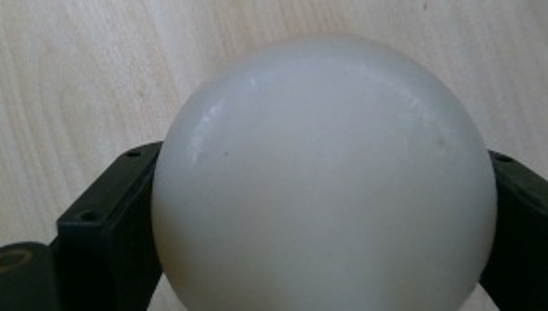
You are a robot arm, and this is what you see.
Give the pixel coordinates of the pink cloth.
Not found.
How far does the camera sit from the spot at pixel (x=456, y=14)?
12.9 cm.
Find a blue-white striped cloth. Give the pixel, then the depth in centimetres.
No blue-white striped cloth visible.
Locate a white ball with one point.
(x=323, y=201)
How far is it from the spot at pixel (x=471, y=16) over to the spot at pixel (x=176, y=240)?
11.2 cm.
